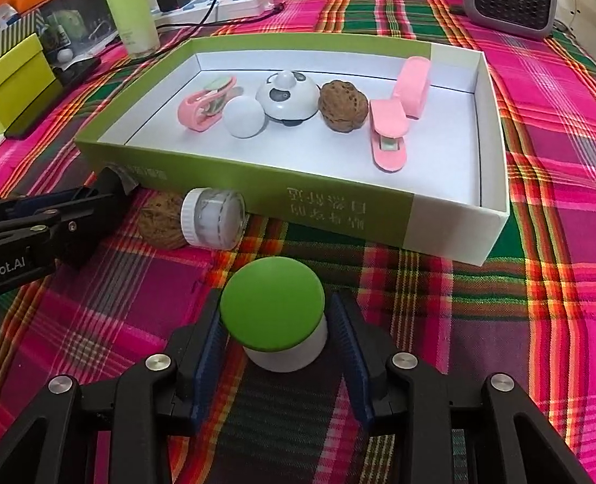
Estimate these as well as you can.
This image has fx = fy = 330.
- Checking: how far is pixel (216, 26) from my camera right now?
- The camera sees pixel (216, 26) at a depth of 364 millimeters.
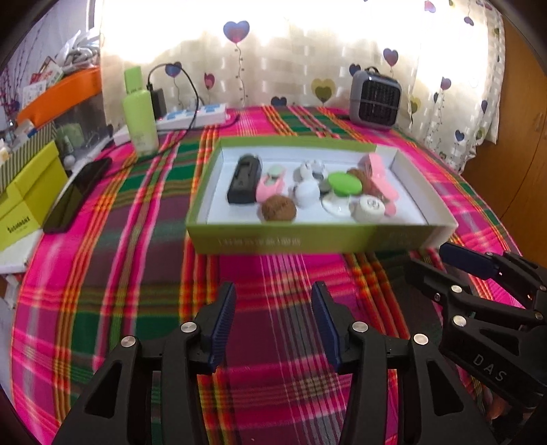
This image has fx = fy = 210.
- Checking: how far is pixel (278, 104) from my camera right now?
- The camera sees pixel (278, 104) at a depth of 472 millimeters.
